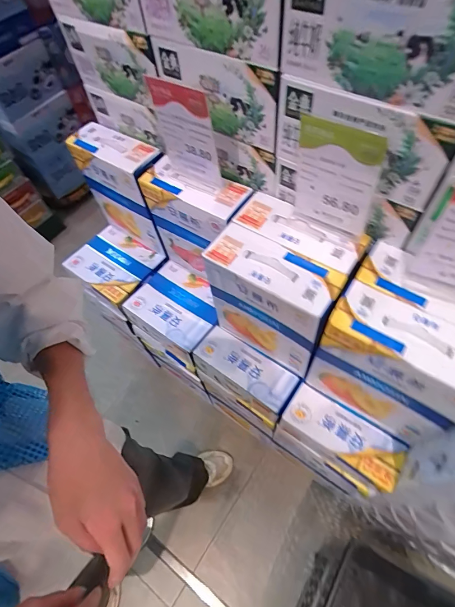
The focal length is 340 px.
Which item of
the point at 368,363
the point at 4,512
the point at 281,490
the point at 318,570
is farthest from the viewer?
the point at 281,490

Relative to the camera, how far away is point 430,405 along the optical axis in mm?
595

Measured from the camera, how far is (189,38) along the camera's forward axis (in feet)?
2.000

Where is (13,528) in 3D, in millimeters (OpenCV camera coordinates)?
(-226, 236, 358)

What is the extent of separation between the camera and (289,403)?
822 mm

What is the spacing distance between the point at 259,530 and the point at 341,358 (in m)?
0.852

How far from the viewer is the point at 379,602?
3.321 ft

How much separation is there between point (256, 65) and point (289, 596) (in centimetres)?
140.7

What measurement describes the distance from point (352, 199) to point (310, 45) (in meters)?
0.244

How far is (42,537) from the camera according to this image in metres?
0.383

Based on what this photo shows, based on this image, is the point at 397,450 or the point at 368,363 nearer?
the point at 368,363

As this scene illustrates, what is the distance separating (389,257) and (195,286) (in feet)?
1.919

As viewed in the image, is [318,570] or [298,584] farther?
[298,584]

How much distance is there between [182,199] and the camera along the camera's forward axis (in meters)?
0.792

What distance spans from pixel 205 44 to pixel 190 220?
34.8 cm

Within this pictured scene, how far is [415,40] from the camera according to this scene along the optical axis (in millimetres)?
413

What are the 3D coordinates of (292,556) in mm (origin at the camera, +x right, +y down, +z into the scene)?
(215, 830, 1117)

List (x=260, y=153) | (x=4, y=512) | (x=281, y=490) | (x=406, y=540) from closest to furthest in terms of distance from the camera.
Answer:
(x=4, y=512), (x=260, y=153), (x=406, y=540), (x=281, y=490)

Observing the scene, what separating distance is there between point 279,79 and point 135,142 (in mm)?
489

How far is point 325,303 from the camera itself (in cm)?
59.4

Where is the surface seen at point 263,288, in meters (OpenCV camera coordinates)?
(0.067, -0.028, 0.641)

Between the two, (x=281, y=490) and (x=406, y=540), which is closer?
(x=406, y=540)

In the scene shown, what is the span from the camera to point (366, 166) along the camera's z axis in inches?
20.74
